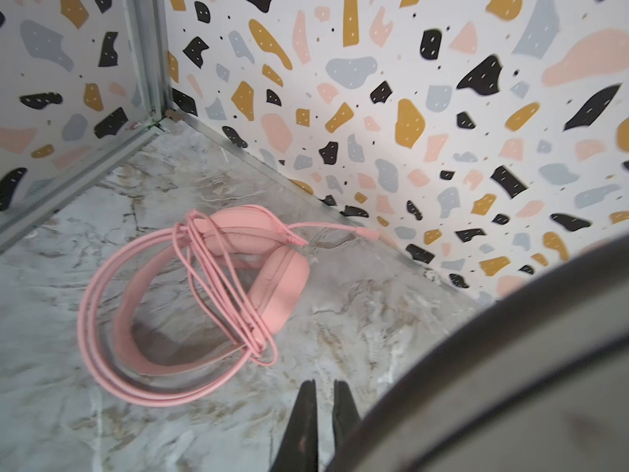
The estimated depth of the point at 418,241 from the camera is 491 millimetres.
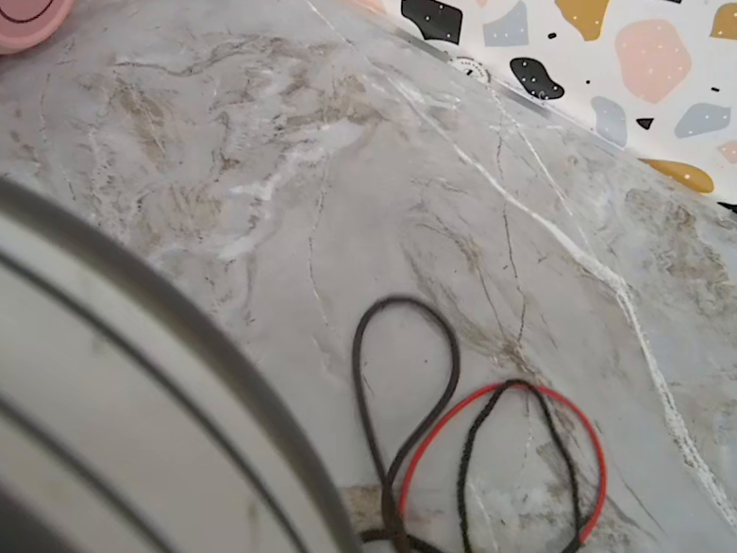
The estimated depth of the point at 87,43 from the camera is 431 millimetres.
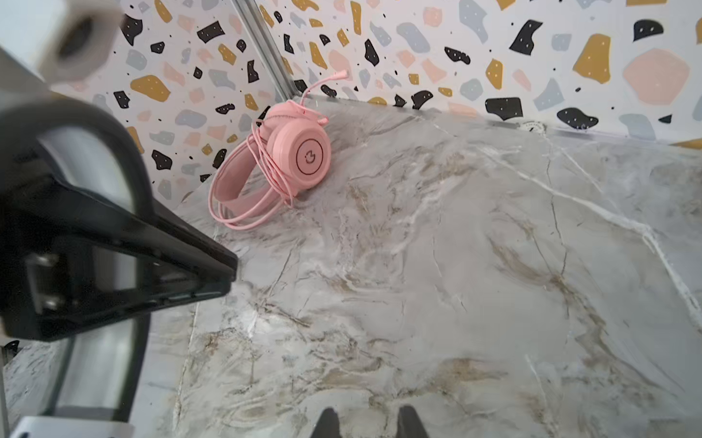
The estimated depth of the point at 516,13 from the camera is 405 millimetres.
